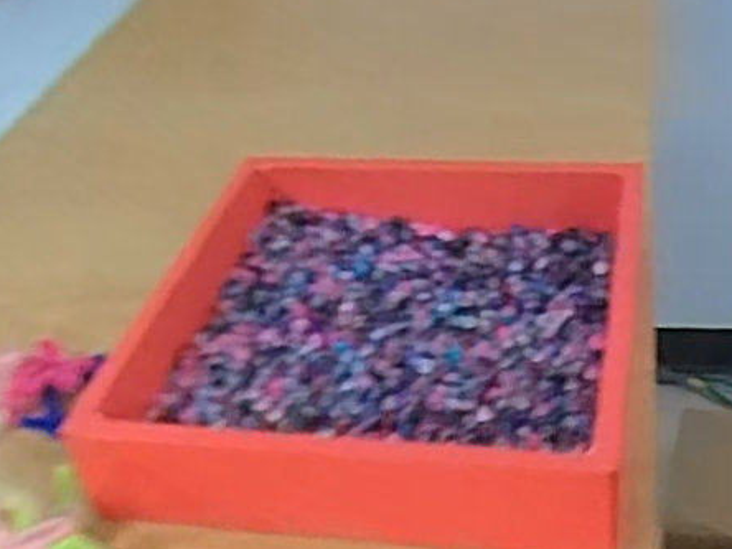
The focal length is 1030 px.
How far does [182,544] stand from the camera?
459mm

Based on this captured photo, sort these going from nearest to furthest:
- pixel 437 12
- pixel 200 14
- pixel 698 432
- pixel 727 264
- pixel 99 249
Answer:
1. pixel 99 249
2. pixel 437 12
3. pixel 200 14
4. pixel 698 432
5. pixel 727 264

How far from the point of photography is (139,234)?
0.708 meters

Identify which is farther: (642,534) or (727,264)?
(727,264)

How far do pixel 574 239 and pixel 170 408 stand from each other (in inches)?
9.37

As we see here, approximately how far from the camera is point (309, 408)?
48.2 centimetres

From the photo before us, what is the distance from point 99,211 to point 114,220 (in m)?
0.014

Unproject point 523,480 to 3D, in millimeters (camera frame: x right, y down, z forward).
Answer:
(61, 80, 395)

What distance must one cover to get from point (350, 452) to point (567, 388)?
13.0 cm

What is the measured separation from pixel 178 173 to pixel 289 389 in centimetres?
30.9

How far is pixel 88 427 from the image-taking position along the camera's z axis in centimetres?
44.9

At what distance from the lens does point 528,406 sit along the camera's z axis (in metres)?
0.477

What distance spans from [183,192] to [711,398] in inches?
45.31

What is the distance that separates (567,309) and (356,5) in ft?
1.256

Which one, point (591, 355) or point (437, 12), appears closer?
point (591, 355)

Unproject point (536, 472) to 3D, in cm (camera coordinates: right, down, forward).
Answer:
(6.6, 7.6, 39.3)

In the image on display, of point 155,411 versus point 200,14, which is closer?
point 155,411

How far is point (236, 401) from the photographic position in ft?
1.613

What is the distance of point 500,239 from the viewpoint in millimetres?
578

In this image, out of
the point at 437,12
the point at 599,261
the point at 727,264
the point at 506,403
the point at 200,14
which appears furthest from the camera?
the point at 727,264

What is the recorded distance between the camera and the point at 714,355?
62.86 inches

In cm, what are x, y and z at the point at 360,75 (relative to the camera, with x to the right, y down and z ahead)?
(-0.5, -17.2, 89.3)

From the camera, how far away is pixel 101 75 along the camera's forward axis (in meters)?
0.827
